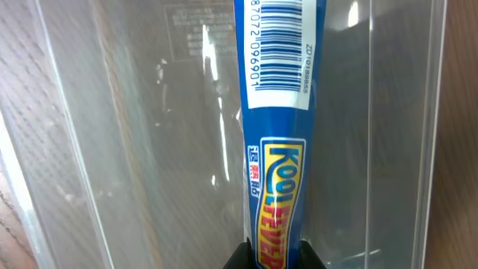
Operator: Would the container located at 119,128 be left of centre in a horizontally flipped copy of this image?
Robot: no
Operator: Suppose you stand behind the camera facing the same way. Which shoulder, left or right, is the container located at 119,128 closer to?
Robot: left
